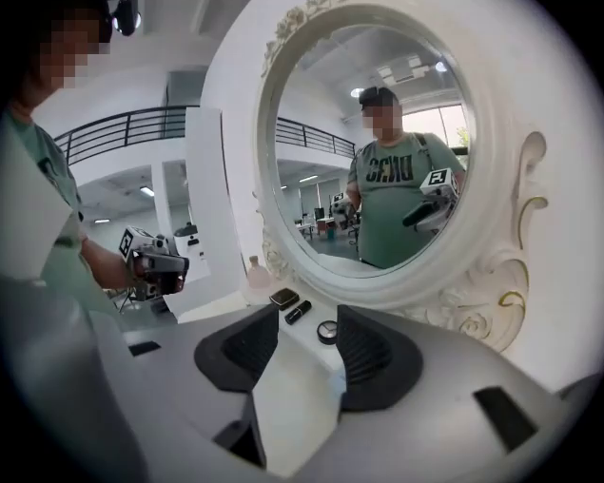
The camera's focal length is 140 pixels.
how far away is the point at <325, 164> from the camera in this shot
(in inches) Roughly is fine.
approx. 173 in
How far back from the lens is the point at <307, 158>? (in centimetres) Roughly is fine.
approx. 401 cm
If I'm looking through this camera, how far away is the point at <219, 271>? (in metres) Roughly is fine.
approx. 0.93 m
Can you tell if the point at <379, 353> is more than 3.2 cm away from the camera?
yes
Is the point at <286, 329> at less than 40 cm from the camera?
yes
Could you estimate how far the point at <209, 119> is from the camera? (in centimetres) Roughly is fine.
approx. 72 cm
